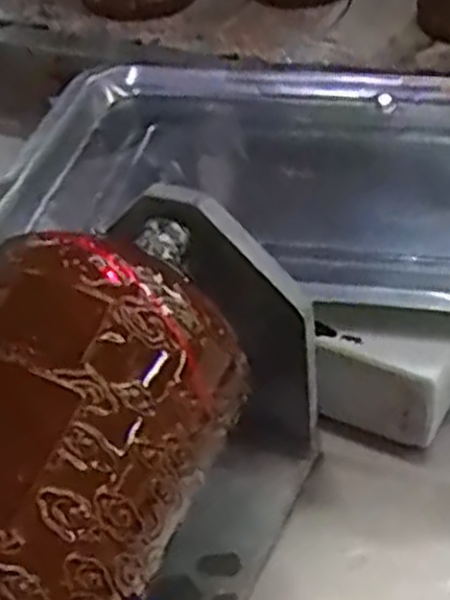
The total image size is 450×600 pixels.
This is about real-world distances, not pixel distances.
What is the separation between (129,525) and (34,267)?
0.260ft

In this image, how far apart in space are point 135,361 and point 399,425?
163mm

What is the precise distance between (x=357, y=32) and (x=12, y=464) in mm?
451

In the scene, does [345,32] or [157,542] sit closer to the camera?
[157,542]

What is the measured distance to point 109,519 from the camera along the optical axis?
21.6cm

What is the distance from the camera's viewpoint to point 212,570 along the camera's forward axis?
309mm

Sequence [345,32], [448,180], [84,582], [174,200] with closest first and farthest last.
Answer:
[84,582] → [174,200] → [448,180] → [345,32]

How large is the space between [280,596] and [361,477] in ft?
0.22

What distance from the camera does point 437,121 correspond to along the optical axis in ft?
1.50

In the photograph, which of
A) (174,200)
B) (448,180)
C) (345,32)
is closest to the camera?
(174,200)

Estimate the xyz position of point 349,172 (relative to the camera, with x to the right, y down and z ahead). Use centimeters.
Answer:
(6.7, -6.8, 43.8)

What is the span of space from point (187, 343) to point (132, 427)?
0.03 metres

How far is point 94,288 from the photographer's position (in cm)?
23.2

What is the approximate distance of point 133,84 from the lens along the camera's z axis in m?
0.49

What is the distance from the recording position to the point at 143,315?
232 mm

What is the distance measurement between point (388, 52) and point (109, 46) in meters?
0.19

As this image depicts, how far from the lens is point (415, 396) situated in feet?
1.08

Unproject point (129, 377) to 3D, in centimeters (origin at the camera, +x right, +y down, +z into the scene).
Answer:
(-2.6, 2.2, 22.6)

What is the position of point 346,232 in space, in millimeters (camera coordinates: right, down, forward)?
(59, -32, 392)

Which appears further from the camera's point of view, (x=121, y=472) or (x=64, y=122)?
(x=64, y=122)

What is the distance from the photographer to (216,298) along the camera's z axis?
292mm

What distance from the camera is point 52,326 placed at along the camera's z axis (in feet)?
0.74

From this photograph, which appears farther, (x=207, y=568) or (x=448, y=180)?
(x=448, y=180)
